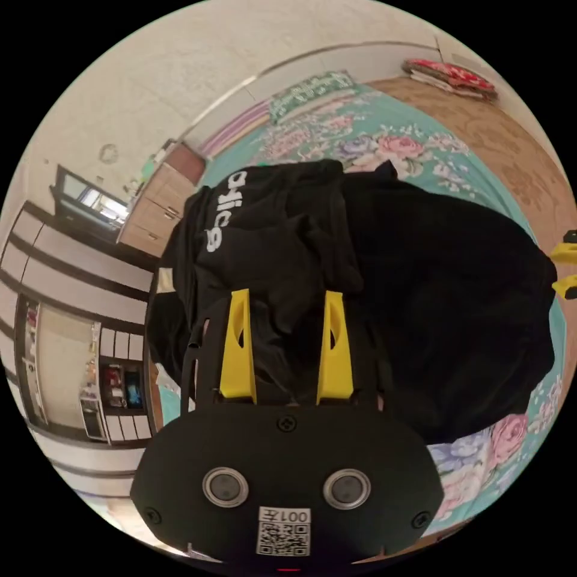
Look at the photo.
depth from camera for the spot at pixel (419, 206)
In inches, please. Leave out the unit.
7.4
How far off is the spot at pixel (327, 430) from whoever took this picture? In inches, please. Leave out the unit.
1.8
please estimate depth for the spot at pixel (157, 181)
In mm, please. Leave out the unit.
941
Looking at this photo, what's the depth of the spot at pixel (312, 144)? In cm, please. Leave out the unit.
48.4
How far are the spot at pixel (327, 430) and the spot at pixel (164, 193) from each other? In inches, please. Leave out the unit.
69.7
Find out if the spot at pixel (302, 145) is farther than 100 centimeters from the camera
no
